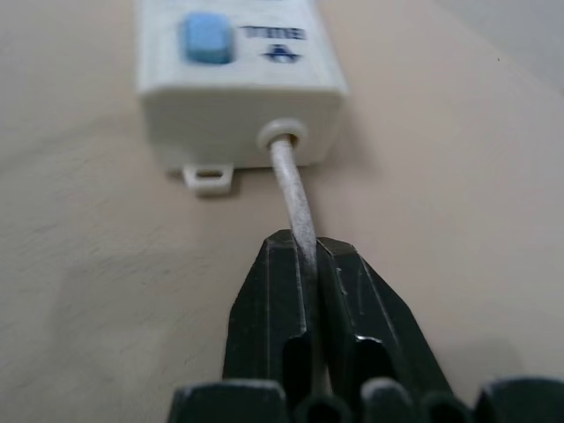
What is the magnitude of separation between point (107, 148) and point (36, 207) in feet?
0.10

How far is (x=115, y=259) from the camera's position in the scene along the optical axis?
10.4 cm

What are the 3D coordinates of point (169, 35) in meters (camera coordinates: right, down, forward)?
(-0.033, -0.053, 0.105)

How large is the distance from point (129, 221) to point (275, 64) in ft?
0.22

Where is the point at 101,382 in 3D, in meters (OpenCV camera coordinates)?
(-0.044, 0.043, 0.087)

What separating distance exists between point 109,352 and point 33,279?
0.102ft

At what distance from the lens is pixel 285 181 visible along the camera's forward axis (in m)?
0.10

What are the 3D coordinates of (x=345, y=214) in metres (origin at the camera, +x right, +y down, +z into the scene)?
(0.023, 0.001, 0.120)

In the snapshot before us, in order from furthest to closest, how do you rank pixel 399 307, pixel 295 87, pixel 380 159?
1. pixel 380 159
2. pixel 295 87
3. pixel 399 307

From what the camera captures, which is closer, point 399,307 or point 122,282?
point 399,307

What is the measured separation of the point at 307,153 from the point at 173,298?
65 millimetres

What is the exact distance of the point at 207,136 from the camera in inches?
4.21

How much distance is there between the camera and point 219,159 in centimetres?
11.6

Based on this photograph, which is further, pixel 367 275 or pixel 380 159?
pixel 380 159

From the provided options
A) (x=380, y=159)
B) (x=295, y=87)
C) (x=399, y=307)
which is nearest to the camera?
(x=399, y=307)

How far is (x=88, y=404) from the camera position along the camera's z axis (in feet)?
0.28

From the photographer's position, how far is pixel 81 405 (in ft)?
0.27

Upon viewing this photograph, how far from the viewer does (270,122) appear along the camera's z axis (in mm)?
106

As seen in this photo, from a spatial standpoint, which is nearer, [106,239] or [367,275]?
[367,275]

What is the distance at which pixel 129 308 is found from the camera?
0.319 feet

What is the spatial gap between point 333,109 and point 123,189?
7.3cm

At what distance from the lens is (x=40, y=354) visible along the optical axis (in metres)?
0.09

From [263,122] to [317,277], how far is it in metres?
0.05
